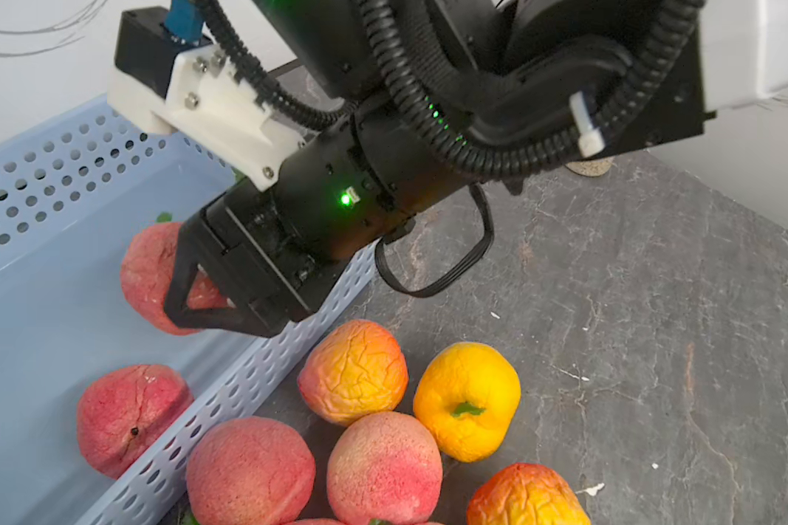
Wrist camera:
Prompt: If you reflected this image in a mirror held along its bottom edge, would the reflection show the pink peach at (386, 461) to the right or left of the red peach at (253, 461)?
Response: right

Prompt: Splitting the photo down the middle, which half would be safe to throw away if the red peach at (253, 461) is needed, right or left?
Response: right

